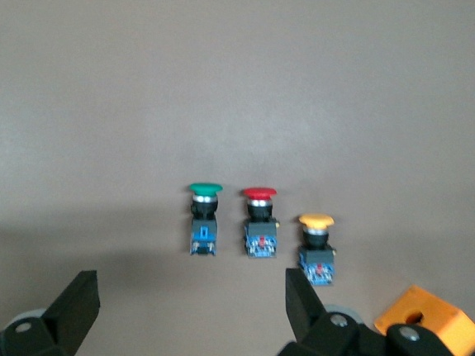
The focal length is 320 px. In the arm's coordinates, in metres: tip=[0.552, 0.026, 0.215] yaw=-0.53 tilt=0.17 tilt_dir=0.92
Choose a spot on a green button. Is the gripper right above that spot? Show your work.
Green button: pixel (206, 216)
Going straight down, the gripper lands at: (197, 222)
Error right in the picture ≈ 0.009 m
Error up in the picture ≈ 0.006 m
Picture right, in the arm's axes = (cos(yaw), sin(yaw)) = (cos(-0.53), sin(-0.53)) = (0.863, -0.506)
Picture up, in the arm's axes = (-sin(yaw), cos(yaw)) = (0.506, 0.863)
Move = error right × picture right + error up × picture up = 0.009 × (0.863, -0.506) + 0.006 × (0.506, 0.863) = (0.011, 0.001) m
New position = tip + move = (0.552, 0.026) + (0.011, 0.001) = (0.563, 0.027) m
Distance to move = √(0.011² + 0.001²) = 0.011 m
Lined up (within 0.02 m)? 0.011 < 0.02, so yes
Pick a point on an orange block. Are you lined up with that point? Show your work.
Orange block: pixel (425, 319)
Going straight down, the gripper lands at: (197, 222)
Error right in the picture ≈ 0.246 m
Error up in the picture ≈ -0.106 m
Picture right, in the arm's axes = (cos(yaw), sin(yaw)) = (cos(-0.53), sin(-0.53)) = (0.863, -0.506)
Picture up, in the arm's axes = (-sin(yaw), cos(yaw)) = (0.506, 0.863)
Move = error right × picture right + error up × picture up = 0.246 × (0.863, -0.506) + (-0.106) × (0.506, 0.863) = (0.159, -0.216) m
New position = tip + move = (0.552, 0.026) + (0.159, -0.216) = (0.711, -0.190) m
Distance to move = √(0.159² + (-0.216)²) = 0.268 m
Lined up (within 0.02 m)? 0.268 ≥ 0.02, so no
